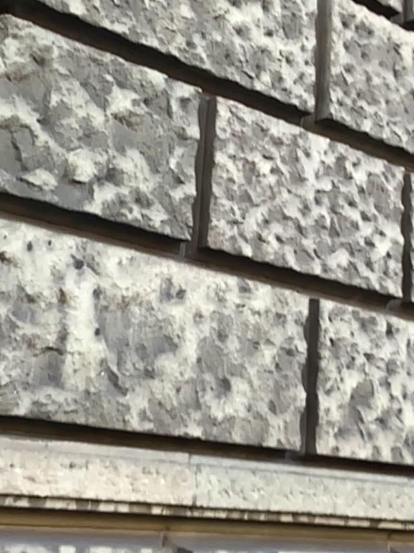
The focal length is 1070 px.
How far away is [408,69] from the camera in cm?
362

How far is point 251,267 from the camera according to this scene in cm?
302

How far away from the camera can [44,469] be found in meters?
2.51

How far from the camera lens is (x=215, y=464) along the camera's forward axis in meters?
2.83

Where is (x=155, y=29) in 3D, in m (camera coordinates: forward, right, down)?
(2.90, -0.14, -0.68)

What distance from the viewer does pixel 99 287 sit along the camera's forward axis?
2.65 metres

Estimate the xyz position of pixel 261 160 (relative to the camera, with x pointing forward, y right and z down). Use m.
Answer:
(3.10, 0.16, -0.34)

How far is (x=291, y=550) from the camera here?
3001mm

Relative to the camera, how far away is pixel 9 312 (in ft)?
8.12

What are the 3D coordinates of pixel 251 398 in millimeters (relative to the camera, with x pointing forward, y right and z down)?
(2944, 121, 328)

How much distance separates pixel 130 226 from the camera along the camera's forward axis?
9.00ft

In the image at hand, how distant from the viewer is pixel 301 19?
331 cm
